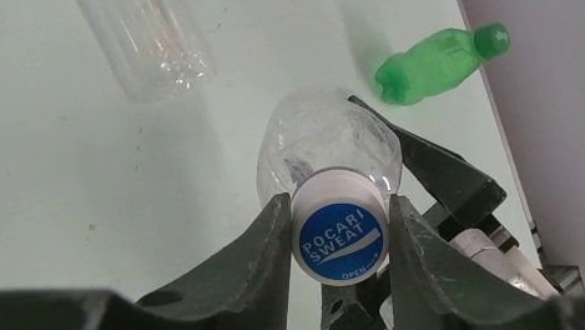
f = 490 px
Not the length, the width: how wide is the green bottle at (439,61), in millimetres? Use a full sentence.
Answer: The green bottle at (439,61) is roughly 58 millimetres across.
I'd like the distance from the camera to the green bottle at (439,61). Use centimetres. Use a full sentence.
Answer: Seen from the camera, the green bottle at (439,61) lies at a depth of 50 centimetres.
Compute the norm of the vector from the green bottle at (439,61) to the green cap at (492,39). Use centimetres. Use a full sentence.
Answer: The green bottle at (439,61) and the green cap at (492,39) sit about 6 centimetres from each other.
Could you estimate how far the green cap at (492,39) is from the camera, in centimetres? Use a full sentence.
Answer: The camera is separated from the green cap at (492,39) by 45 centimetres.
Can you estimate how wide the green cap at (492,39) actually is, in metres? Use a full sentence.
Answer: The real-world width of the green cap at (492,39) is close to 0.03 metres.
